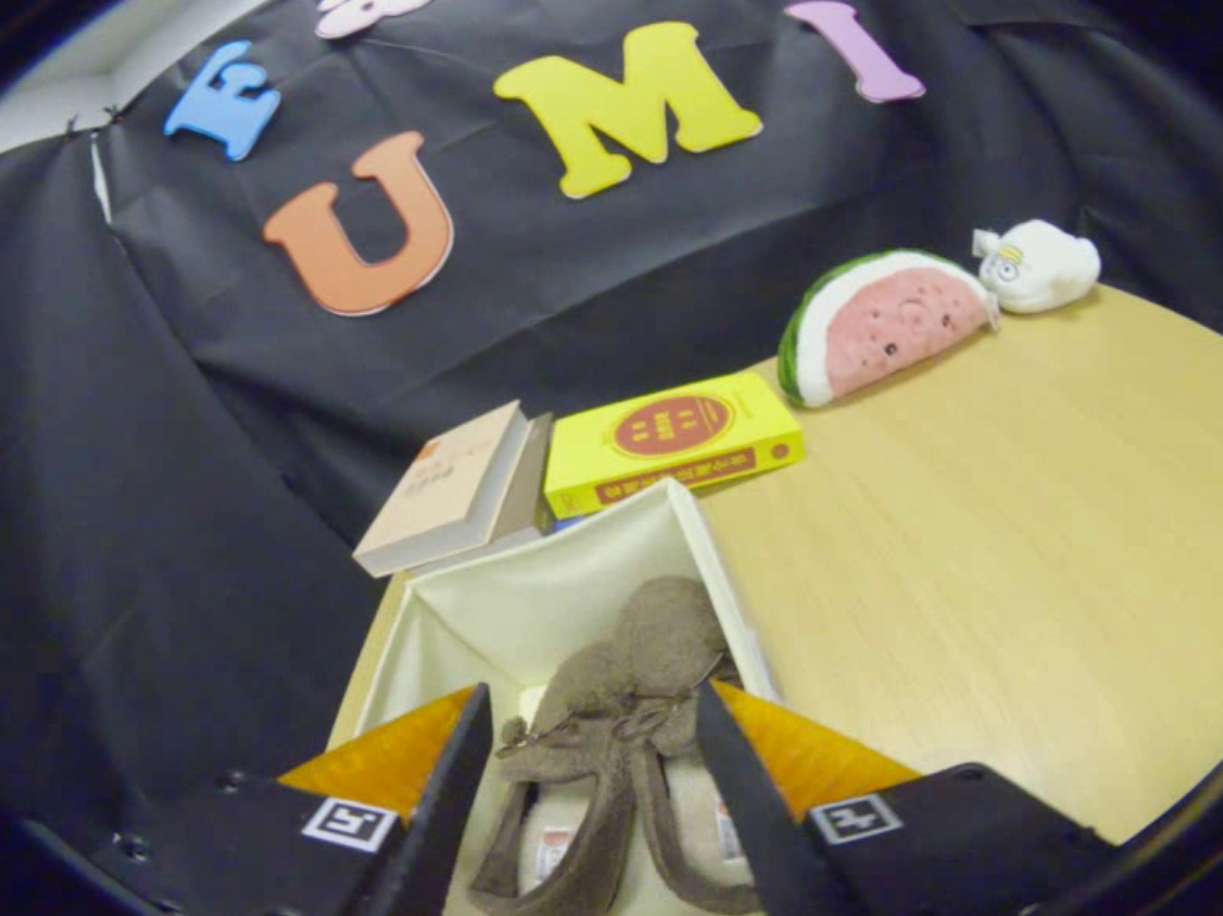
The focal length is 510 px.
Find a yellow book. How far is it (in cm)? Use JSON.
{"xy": [708, 431], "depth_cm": 53.6}
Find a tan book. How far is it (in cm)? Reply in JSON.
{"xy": [441, 507], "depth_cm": 52.8}
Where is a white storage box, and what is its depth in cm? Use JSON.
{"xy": [519, 605], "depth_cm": 31.3}
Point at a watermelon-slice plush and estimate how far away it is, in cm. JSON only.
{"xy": [898, 302], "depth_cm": 48.7}
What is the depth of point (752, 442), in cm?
49.7
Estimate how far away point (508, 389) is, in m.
0.861
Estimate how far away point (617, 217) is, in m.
0.718
